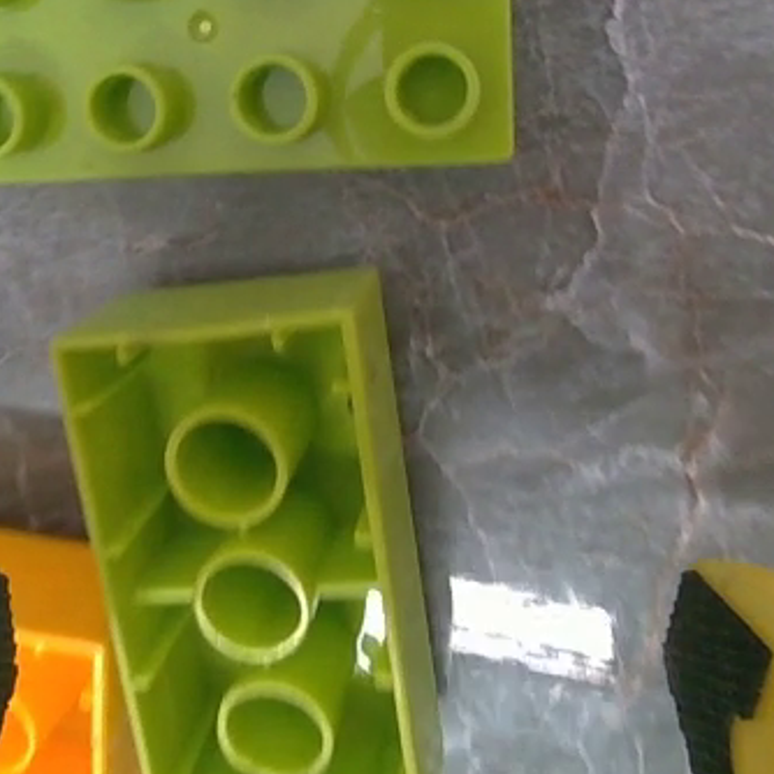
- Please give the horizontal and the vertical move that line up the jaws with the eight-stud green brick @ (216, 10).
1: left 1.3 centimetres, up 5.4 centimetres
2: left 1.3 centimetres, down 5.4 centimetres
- 1: left 1.3 centimetres, up 5.4 centimetres
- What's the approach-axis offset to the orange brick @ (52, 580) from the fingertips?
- 1.2 centimetres.
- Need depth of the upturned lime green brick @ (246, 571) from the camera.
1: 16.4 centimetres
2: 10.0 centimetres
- 2: 10.0 centimetres
